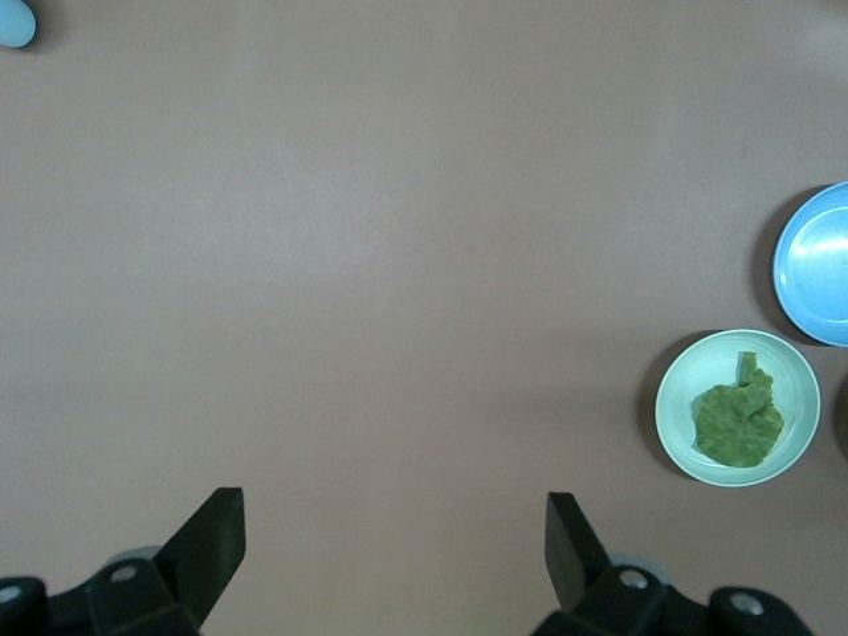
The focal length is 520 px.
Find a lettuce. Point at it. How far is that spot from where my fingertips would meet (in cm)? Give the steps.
Where the fingertips would meet: pixel (395, 517), depth ≈ 16.4 cm
Lettuce: pixel (737, 419), depth ≈ 63.2 cm
Ahead = object depth - fingertip depth = 63.2 - 16.4 = 46.8 cm
Right of the fingertips ≈ 39.4 cm
Down from the fingertips ≈ 5.7 cm
Straight-line distance = √(ahead² + right² + down²) = √(46.8² + 39.4² + 5.7²) = 61.4 cm
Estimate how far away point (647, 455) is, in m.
0.66
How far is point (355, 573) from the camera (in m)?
0.69
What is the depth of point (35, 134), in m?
0.65
